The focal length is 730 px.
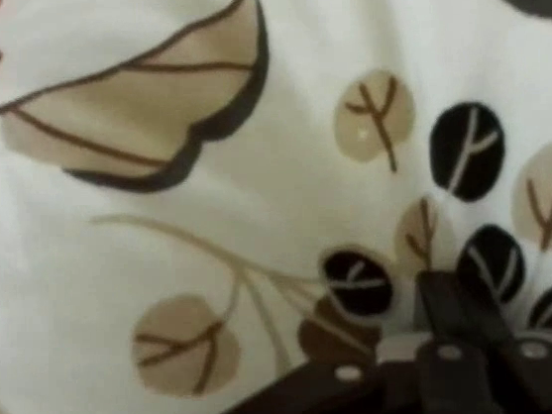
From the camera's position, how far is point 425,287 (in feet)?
0.508

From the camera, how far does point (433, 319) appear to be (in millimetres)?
141

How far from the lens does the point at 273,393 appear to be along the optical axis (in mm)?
114

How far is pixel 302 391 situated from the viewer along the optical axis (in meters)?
0.113
